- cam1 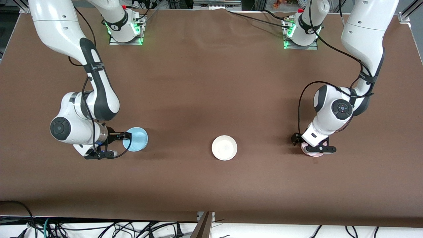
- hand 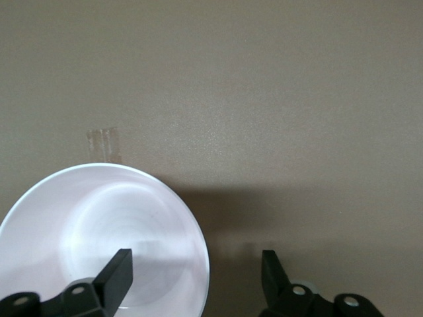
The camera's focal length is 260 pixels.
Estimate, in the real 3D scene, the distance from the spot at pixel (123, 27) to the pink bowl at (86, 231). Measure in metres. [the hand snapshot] about 0.15 metres
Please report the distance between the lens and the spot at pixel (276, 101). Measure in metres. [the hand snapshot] about 0.19 metres
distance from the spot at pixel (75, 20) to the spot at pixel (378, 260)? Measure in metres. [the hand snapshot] about 0.28 metres
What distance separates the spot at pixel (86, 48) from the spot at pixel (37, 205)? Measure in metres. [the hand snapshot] about 0.11 metres
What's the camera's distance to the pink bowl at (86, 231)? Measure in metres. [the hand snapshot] about 0.18 metres
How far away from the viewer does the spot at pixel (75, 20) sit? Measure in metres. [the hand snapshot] about 0.19 metres
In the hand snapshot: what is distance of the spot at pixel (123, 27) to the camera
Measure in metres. about 0.19 metres
